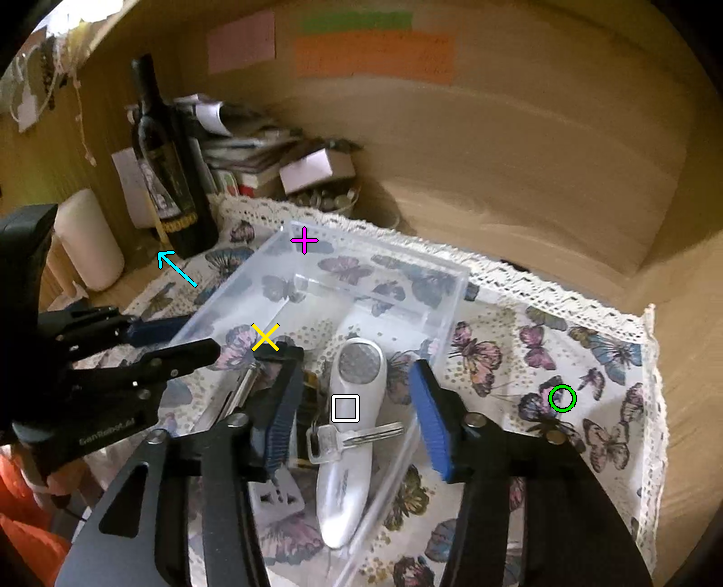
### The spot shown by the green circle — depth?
7.5 inches

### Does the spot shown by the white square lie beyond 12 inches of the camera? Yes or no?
No

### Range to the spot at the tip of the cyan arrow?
13.9 inches

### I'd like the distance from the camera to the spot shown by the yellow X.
9.5 inches

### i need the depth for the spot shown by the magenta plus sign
10.0 inches

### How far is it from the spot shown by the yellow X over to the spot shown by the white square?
4.3 inches

